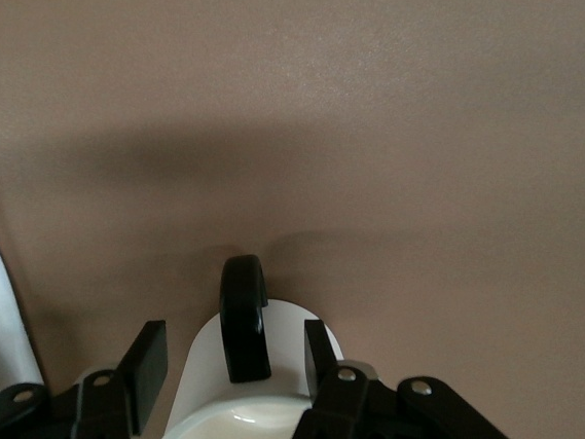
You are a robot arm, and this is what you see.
(1) What's the actual width across the dark handle near (x=243, y=316)? In cm, please.
Solution: 1.6
(2) I'm curious how long the dark handle near (x=243, y=316) is. In cm, please.
Solution: 5.3
